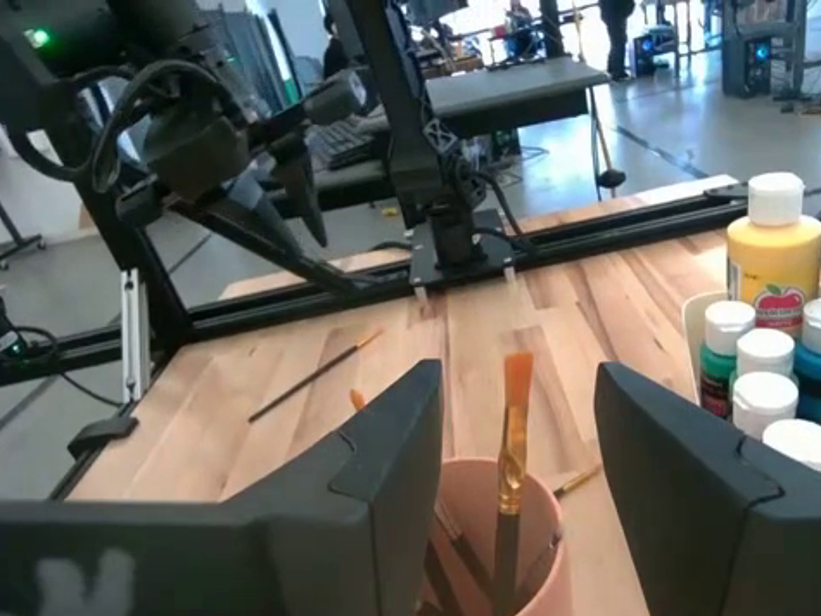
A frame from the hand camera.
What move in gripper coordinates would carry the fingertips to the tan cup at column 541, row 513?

0.015 m to the right, 0.089 m down, 0.077 m forward

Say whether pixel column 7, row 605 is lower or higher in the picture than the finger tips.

lower

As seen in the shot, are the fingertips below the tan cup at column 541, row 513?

no

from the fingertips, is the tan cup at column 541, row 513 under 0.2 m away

yes

